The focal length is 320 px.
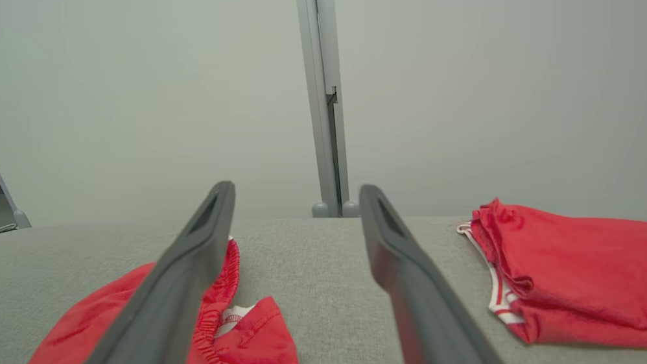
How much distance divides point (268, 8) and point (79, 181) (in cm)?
69.8

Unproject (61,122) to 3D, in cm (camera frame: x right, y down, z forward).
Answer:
(-67.2, -15.1, 74.3)

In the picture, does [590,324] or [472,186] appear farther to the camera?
[472,186]

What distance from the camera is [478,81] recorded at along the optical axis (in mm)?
583

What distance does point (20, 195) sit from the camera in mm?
872

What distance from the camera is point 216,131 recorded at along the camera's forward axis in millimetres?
695

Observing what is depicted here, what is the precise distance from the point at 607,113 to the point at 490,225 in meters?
0.454

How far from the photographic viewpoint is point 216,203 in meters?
0.091

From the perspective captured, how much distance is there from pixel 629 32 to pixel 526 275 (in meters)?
0.539

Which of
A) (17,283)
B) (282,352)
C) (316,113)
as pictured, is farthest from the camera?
(316,113)

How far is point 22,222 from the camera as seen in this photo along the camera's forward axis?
90.5 cm

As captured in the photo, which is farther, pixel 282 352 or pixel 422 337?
pixel 282 352

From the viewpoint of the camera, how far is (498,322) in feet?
0.828

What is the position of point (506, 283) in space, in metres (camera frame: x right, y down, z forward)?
(0.152, 0.085, 0.274)

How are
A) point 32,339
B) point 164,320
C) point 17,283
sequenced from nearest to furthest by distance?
point 164,320 < point 32,339 < point 17,283

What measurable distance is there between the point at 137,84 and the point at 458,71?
0.668 metres

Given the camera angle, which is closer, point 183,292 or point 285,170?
point 183,292

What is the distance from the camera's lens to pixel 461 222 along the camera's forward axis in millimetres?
407

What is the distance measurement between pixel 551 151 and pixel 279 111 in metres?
0.531

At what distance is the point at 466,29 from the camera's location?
0.551 m

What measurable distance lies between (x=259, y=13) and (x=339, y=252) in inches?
18.93

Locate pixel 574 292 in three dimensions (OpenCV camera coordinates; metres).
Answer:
(0.180, 0.080, 0.236)

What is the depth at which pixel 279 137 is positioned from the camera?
26.80 inches
